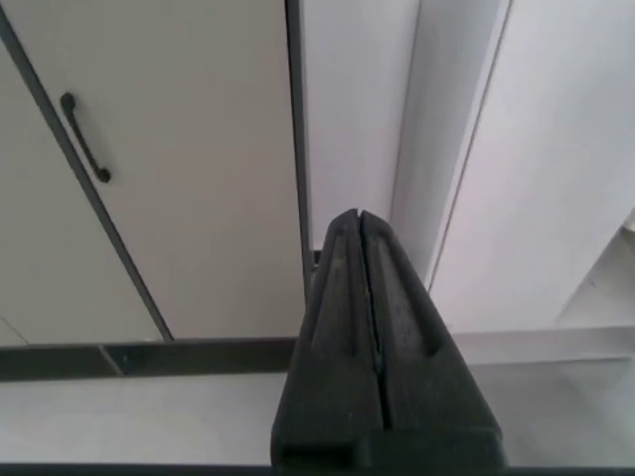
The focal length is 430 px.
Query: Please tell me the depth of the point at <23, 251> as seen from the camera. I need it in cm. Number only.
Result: 49.3
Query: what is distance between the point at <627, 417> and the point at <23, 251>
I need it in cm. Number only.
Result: 90.2
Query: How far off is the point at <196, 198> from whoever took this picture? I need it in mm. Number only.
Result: 451
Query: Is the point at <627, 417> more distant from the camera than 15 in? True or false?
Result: true
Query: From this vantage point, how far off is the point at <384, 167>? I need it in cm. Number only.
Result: 73.2
